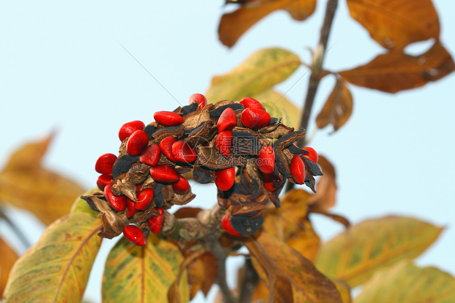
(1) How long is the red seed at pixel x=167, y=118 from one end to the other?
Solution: The estimated length of the red seed at pixel x=167, y=118 is 0.4 inches.
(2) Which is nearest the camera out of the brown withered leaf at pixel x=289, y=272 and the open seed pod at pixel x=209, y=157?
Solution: Between the brown withered leaf at pixel x=289, y=272 and the open seed pod at pixel x=209, y=157, the one closer to the camera is the open seed pod.
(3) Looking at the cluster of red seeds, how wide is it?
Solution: The physical width of the cluster of red seeds comes out to 2.0 inches.
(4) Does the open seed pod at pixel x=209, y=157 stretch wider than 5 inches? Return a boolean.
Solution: False
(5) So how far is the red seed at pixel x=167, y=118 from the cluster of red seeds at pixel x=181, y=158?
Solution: In the real scene, the red seed at pixel x=167, y=118 and the cluster of red seeds at pixel x=181, y=158 are separated by 0.7 inches, point to point.
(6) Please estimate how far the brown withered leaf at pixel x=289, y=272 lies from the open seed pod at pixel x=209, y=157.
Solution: The 3D distance between the brown withered leaf at pixel x=289, y=272 and the open seed pod at pixel x=209, y=157 comes to 4.0 inches.
